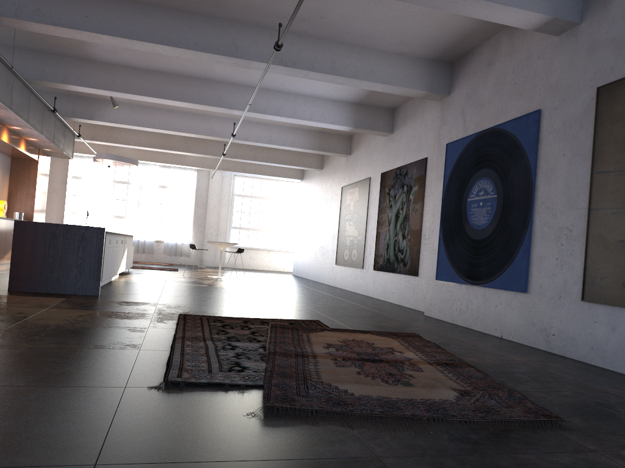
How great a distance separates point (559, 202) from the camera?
5.75 metres

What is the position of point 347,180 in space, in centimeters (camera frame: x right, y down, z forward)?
(31, -171, 1415)

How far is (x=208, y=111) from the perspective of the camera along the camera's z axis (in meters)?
12.7

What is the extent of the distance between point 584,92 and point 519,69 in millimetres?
1341

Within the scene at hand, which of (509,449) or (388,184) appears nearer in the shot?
(509,449)

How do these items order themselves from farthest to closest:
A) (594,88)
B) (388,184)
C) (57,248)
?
(388,184), (57,248), (594,88)

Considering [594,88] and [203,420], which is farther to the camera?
[594,88]

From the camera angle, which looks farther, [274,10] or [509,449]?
[274,10]

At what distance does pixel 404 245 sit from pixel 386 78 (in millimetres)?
3285

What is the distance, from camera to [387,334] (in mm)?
5839

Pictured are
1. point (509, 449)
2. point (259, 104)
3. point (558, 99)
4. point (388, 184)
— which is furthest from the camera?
point (388, 184)

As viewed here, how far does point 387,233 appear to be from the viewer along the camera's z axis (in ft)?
36.4

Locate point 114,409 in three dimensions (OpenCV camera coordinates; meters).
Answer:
(-1.07, 0.80, 2.62)

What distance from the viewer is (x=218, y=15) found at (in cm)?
736

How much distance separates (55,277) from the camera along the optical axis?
7435mm

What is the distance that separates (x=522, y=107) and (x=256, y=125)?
8.15 meters

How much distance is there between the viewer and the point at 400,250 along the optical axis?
10.4m

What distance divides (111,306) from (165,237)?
14.8 meters

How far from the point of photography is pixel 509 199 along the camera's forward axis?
260 inches

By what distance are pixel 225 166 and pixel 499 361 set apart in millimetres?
15436

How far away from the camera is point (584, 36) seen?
5599mm

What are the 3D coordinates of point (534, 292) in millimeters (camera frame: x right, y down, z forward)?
(2219, 518, 6029)

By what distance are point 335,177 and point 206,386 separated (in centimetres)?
1243
